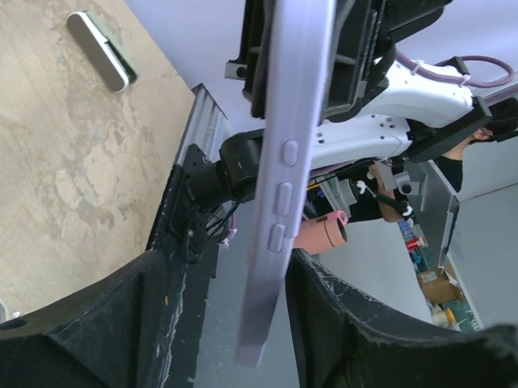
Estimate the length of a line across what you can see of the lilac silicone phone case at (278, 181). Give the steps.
True size ≈ 1.3 cm
Edge pixels: (258, 179), (306, 184)
Apparent size = √((306 - 258)² + (184 - 179)²) = 48 px
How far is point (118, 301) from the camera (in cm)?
9.2
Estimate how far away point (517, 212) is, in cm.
291.7
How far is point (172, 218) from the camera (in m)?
0.472
